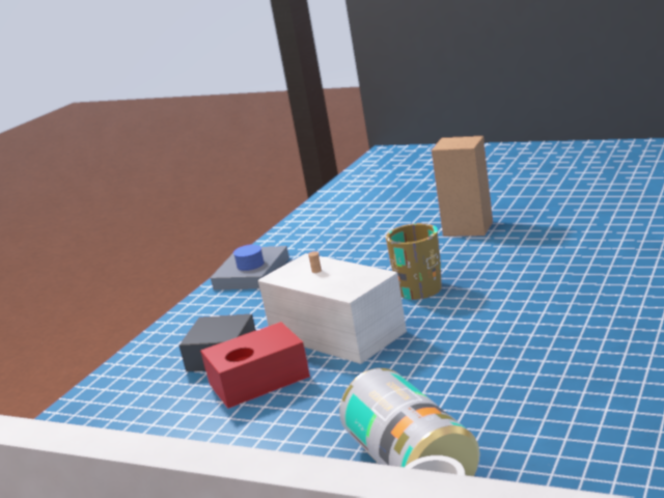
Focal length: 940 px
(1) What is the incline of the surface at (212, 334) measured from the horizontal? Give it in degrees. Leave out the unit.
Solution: 0
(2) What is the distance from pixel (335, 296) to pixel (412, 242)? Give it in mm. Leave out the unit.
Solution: 136
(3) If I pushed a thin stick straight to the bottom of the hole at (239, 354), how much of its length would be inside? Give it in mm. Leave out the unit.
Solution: 11
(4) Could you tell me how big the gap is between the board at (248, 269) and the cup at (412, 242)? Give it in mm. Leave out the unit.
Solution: 172
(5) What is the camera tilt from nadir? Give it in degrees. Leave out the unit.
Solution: 68
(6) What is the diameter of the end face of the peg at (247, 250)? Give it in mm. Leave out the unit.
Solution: 35
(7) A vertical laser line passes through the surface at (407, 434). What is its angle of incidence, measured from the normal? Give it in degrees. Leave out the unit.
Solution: 32
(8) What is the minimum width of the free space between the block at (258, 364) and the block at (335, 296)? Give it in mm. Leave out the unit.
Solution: 20
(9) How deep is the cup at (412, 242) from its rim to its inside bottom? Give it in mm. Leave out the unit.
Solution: 67
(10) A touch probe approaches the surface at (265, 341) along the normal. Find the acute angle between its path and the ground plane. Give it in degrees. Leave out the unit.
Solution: 90
